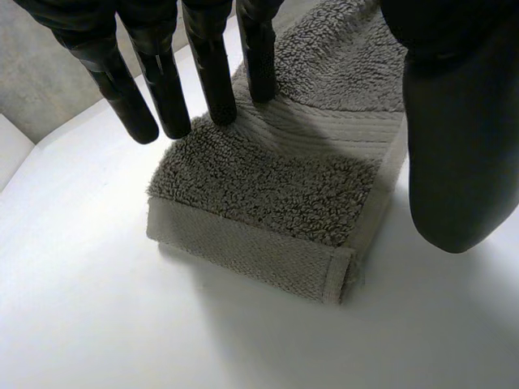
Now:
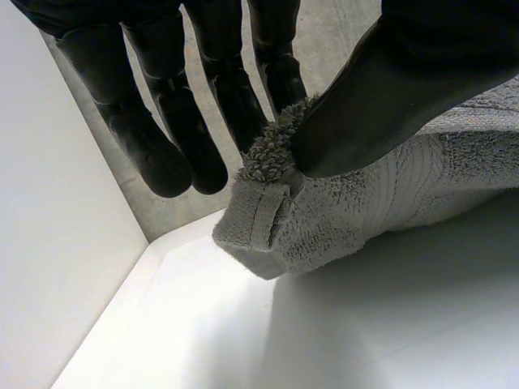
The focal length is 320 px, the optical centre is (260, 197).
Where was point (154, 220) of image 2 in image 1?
[33, 119]
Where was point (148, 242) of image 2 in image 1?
[34, 143]
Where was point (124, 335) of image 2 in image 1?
[2, 221]
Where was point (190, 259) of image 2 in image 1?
[63, 149]
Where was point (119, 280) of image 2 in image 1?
[3, 182]
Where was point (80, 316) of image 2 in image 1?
out of view
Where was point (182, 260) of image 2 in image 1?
[57, 151]
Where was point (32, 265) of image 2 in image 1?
out of view
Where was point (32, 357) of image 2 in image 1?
out of view
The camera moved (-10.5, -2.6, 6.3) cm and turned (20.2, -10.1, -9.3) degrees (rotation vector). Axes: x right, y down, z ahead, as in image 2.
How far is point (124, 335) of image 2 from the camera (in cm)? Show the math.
Match in image 1: (2, 221)
Lens distortion: small
With the camera's turn undone = (2, 221) rotated by (-20.2, 10.1, 9.3) degrees = (62, 295)
Shift in x = 62 - 124 = -62 px
Pixels from centre = 62 - 260 = -198 px
Depth = (focal length * move right - pixels from centre * move ahead) / shift = (320 * (-10.5) - (-198) * 6.3) / (-62) = (-3360 - (-1247.4)) / (-62) = -2112.6 / (-62) = 34.1 cm
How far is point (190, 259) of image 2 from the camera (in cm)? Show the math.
Match in image 1: (63, 149)
Lens distortion: small
With the camera's turn undone = (63, 149) rotated by (-20.2, 10.1, 9.3) degrees = (135, 238)
Shift in x = 135 - 190 = -55 px
Pixels from centre = 135 - 260 = -125 px
Depth = (focal length * move right - pixels from centre * move ahead) / shift = (320 * (-10.5) - (-125) * 6.3) / (-55) = (-3360 - (-787.5)) / (-55) = -2572.5 / (-55) = 46.8 cm
